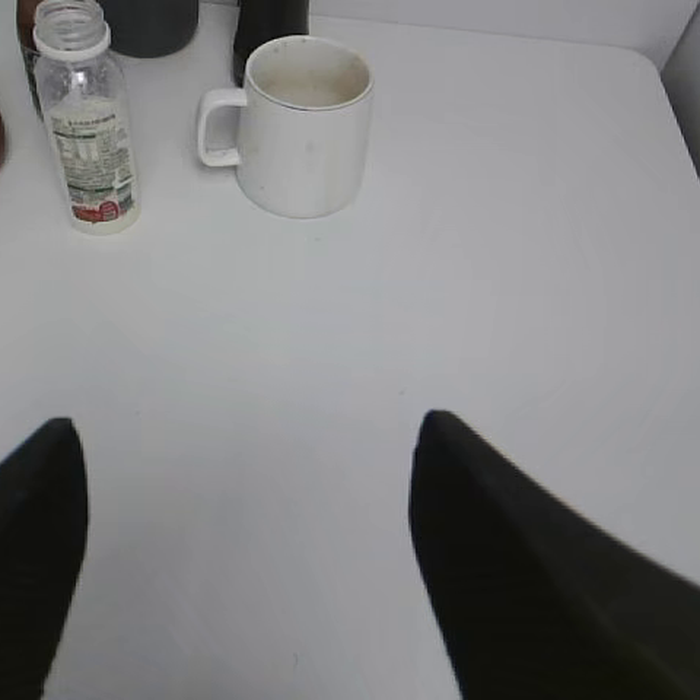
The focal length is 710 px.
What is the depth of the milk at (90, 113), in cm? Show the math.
Actual span ≈ 4.6 cm
Edges: (43, 121), (125, 108)
Span in the image = √((125 − 43)² + (121 − 108)²) = 83 px
Distance = focal length × actual span / span in the image = 710 × 4.6 / 83 = 39.3 cm
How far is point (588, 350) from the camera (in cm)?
41.8
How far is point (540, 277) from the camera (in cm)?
45.0
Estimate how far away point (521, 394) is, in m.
0.400
